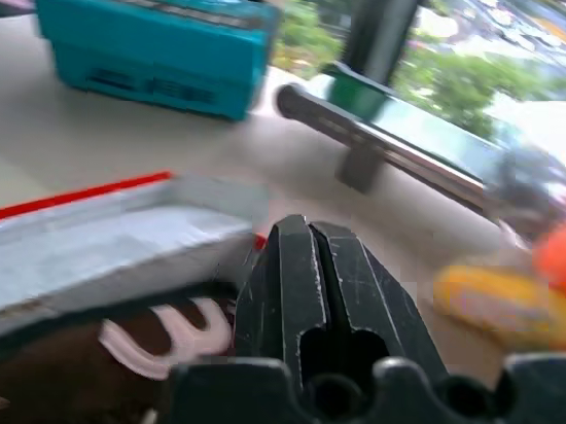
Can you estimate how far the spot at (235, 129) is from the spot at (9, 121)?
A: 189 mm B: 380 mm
A
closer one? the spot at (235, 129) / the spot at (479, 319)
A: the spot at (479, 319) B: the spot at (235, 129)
A
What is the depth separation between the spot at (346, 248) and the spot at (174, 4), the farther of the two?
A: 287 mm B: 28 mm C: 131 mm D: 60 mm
A
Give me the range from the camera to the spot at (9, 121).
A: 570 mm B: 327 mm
B
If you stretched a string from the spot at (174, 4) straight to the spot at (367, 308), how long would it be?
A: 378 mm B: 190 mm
A
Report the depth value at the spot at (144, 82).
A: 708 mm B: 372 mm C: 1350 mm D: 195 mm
B
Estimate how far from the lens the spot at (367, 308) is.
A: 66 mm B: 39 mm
A
